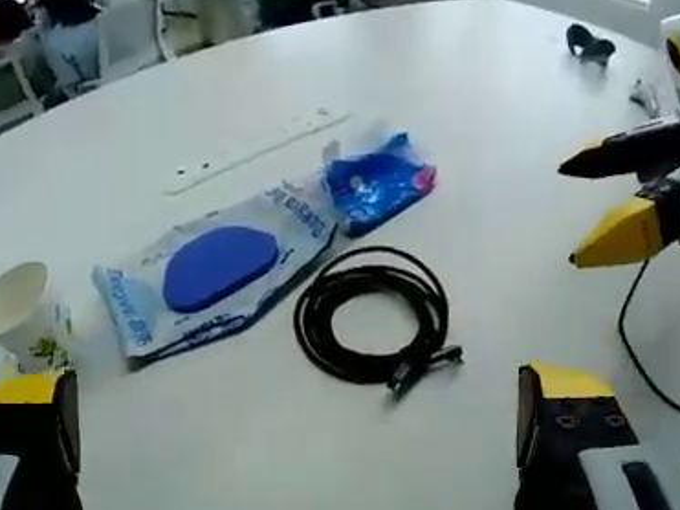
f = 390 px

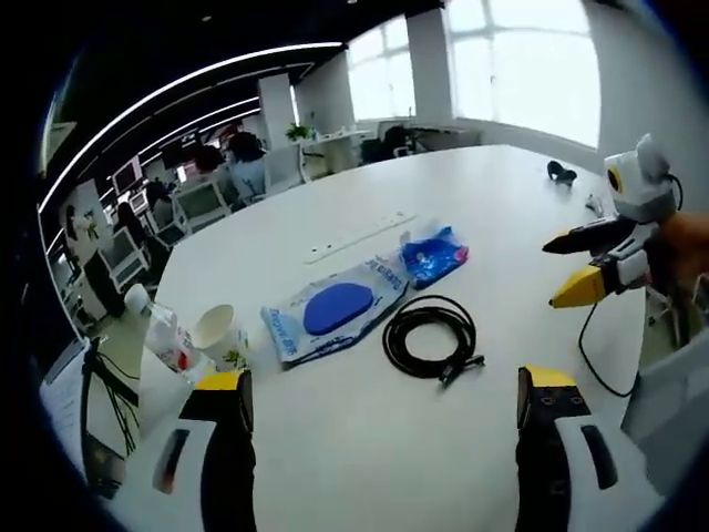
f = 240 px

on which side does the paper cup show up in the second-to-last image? left
